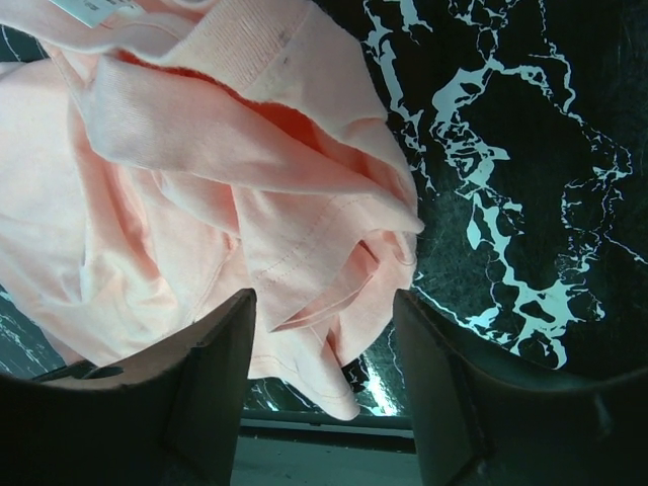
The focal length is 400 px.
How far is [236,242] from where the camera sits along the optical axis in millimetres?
235

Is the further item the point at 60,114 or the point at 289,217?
the point at 60,114

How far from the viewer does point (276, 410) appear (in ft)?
1.180

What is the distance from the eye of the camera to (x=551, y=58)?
145 mm

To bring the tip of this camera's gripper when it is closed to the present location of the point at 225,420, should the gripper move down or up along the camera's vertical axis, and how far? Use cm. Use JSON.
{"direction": "down", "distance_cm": 2.7}

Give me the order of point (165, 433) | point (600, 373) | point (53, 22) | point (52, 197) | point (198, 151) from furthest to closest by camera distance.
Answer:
point (52, 197) → point (600, 373) → point (53, 22) → point (198, 151) → point (165, 433)

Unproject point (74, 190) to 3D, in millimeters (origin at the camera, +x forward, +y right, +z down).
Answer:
(269, -174, -39)

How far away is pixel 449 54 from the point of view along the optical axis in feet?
0.516

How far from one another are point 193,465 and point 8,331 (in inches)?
22.90

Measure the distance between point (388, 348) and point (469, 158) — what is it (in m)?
0.138

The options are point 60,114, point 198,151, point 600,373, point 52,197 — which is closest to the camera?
point 198,151

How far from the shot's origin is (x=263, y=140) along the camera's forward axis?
0.142 m

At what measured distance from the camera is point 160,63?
0.391 feet

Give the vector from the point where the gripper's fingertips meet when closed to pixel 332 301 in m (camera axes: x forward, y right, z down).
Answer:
(0.048, 0.004, 0.007)

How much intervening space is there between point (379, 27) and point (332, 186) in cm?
7.0

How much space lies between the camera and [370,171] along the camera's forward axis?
164 mm

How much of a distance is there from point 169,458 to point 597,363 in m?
0.220

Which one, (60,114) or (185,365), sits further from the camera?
(60,114)

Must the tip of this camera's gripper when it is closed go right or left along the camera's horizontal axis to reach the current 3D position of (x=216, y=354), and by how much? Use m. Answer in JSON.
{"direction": "left", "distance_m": 0.026}

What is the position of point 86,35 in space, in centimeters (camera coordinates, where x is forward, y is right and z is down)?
(15.1, -9.3, -8.2)

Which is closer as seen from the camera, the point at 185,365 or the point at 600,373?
the point at 185,365

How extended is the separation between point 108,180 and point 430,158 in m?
0.181

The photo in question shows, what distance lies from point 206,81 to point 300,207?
0.061 meters

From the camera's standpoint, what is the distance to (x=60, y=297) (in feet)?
1.182

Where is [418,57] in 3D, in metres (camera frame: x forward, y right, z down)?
(0.162, 0.037, -0.078)

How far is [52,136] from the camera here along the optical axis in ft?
0.799

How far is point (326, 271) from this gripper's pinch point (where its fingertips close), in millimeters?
32
